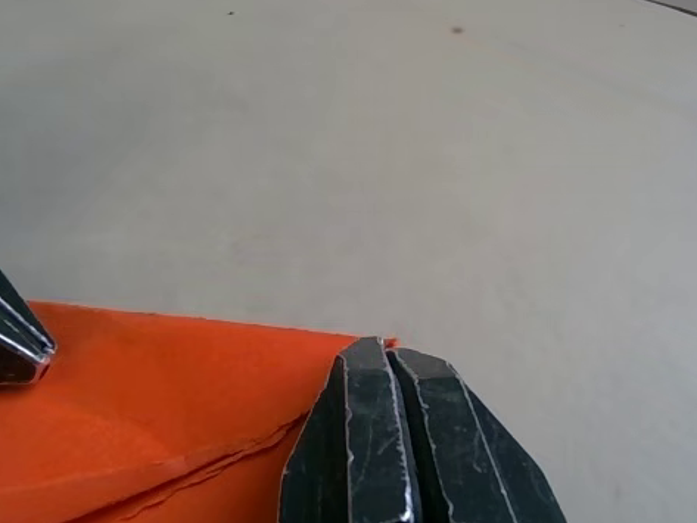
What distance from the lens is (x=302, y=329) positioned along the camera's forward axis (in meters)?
0.112

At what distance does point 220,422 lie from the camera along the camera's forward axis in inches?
3.90

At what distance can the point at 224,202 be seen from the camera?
0.460 ft

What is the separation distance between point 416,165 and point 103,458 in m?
0.101

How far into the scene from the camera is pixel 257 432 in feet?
0.319

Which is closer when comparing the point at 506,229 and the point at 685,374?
the point at 685,374

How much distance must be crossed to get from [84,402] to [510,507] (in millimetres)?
77

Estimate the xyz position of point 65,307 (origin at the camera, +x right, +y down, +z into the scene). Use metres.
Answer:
(-0.057, 0.009, 0.115)

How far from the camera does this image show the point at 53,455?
0.093 m

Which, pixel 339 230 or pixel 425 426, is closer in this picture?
pixel 425 426

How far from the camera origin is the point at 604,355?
112 millimetres

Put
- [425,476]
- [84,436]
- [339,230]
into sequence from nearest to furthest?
1. [425,476]
2. [84,436]
3. [339,230]

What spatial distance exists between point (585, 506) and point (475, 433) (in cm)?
3.8

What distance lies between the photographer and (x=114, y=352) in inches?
4.36

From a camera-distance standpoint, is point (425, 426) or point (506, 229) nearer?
point (425, 426)

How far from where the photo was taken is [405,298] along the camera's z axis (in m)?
0.121

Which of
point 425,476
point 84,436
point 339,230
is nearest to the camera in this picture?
point 425,476

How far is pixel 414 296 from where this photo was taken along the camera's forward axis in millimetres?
122

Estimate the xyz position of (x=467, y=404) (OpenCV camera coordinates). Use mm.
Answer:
(15, 19, 73)

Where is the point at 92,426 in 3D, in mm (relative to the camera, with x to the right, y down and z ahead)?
(-44, 29, 97)

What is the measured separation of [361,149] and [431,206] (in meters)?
0.028

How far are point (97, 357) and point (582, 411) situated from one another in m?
0.092

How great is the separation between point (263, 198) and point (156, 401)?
0.059 meters
